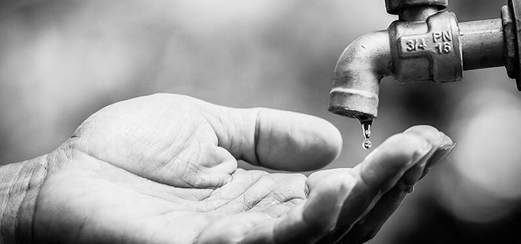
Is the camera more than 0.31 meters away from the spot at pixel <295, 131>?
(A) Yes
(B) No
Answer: (A)
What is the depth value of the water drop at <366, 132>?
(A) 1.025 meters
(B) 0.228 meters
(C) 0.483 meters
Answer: (C)
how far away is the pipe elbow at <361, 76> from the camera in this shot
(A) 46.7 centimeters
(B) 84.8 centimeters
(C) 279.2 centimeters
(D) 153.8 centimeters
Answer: (A)
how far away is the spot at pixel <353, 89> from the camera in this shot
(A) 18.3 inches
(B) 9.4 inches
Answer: (A)
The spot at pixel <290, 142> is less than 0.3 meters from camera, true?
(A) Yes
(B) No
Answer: (B)
